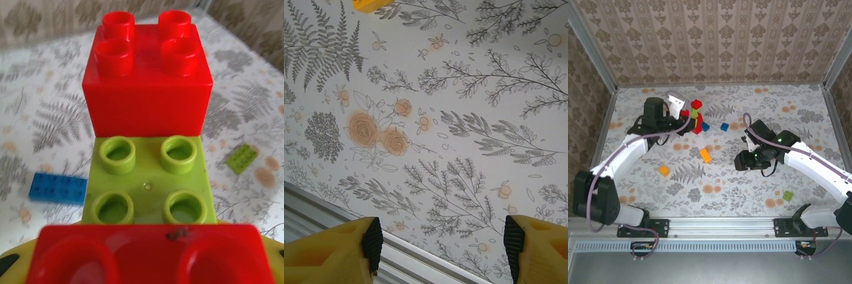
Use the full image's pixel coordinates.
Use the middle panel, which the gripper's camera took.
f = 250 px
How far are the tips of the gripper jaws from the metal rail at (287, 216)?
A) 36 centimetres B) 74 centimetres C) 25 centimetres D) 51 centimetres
A) 36 centimetres
